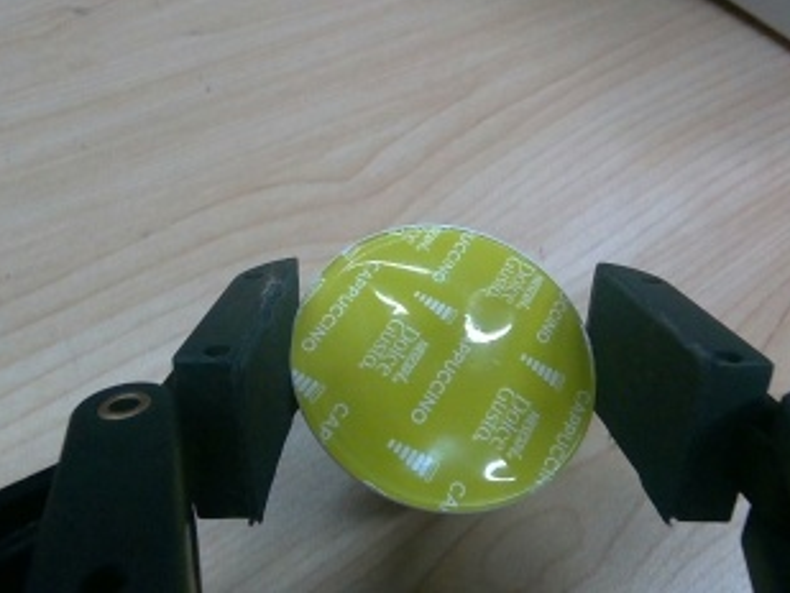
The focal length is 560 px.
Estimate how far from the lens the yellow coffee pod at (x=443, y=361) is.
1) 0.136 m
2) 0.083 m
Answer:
2)
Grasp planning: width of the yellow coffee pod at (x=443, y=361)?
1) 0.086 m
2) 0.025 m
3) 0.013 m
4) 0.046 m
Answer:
4)
